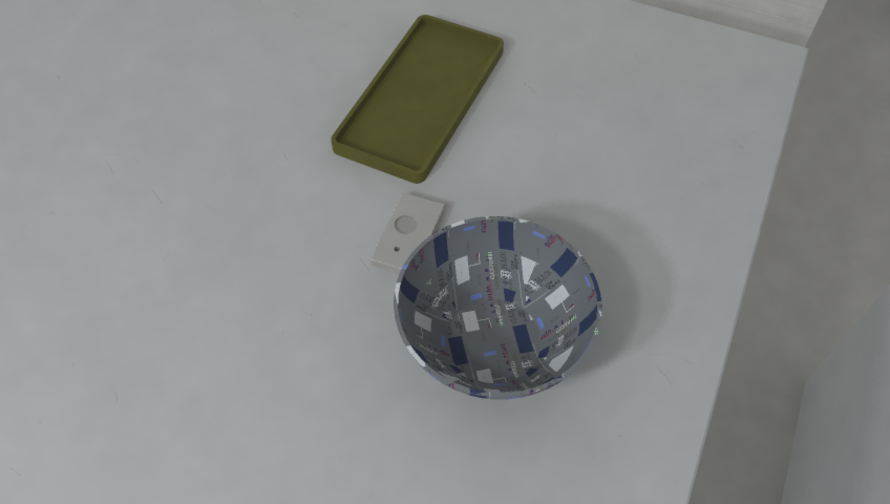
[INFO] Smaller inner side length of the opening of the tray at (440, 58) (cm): 9
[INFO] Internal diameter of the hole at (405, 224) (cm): 2
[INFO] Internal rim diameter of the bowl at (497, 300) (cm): 15
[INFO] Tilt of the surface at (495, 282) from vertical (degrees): 37
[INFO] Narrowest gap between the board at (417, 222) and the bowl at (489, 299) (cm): 4
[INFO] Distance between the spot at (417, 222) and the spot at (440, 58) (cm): 21
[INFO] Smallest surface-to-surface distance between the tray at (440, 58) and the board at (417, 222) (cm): 2
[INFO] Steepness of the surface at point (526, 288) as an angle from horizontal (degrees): 53
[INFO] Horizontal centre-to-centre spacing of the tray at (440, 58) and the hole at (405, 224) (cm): 16
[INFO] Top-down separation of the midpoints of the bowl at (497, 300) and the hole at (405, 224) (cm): 13
